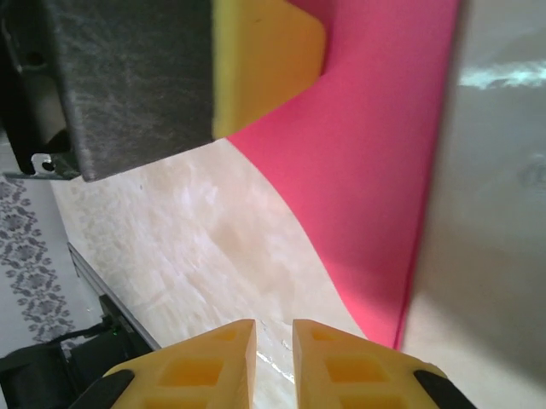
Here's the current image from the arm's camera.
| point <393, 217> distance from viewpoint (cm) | 9 |
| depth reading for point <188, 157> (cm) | 17 |
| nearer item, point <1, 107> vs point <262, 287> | point <1, 107> |
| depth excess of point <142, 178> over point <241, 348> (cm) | 16 |
